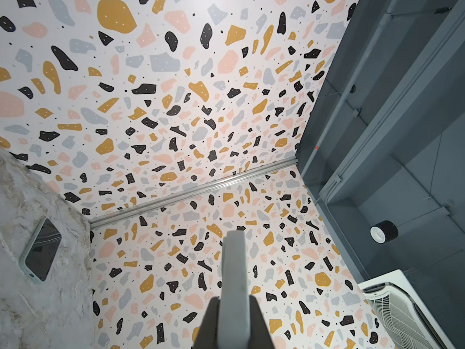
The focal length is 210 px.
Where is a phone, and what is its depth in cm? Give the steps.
Position in the image: (37, 258)
Opposite edges: (29, 276), (55, 227)
Size in pixels = √((55 - 29)² + (276 - 227)²) = 55 px
Actual size ≈ 13.8 cm
Depth = focal length · actual size / size in pixels = 210 · 13.8 / 55 = 52.7 cm
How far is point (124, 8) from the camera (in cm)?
40.8
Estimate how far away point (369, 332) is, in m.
0.78
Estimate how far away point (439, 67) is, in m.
1.64
